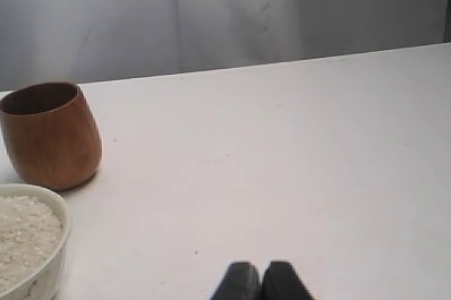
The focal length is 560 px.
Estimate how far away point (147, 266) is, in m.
0.388
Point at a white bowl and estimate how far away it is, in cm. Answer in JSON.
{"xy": [26, 291], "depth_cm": 31.3}
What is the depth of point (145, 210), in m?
0.444
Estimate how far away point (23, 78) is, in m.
0.884
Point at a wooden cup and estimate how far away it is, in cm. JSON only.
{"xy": [50, 136], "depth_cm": 43.2}
